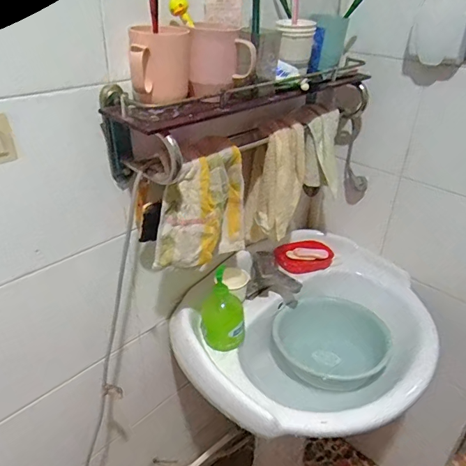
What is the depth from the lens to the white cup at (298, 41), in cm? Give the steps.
Opposite edges: (301, 18), (301, 70)
True size parallel to the image plane ≈ 9.4 cm
Size in pixels = 70 - 18 = 52 px
Focal length ≈ 410 px
Depth = focal length * true size / size in pixels = 410 * 9.4 / 52 = 74.1 cm
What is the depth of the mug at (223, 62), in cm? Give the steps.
Opposite edges: (206, 22), (206, 95)
True size parallel to the image plane ≈ 10.8 cm
Size in pixels = 95 - 22 = 73 px
Depth = focal length * true size / size in pixels = 410 * 10.8 / 73 = 60.7 cm
